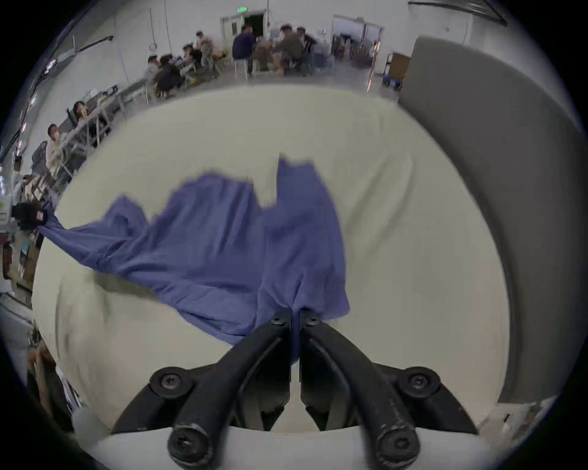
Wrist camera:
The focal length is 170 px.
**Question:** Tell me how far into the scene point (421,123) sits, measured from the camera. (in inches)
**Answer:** The camera is 21.7 in from point (421,123).

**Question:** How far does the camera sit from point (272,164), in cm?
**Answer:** 34.1 cm, roughly.

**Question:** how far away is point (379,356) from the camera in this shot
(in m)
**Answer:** 0.178 m, roughly.

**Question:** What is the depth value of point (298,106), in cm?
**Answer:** 52.0 cm, roughly.

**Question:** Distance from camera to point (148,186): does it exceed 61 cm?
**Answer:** Nope

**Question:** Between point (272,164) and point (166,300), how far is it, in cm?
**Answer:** Around 31.5 cm, point to point.

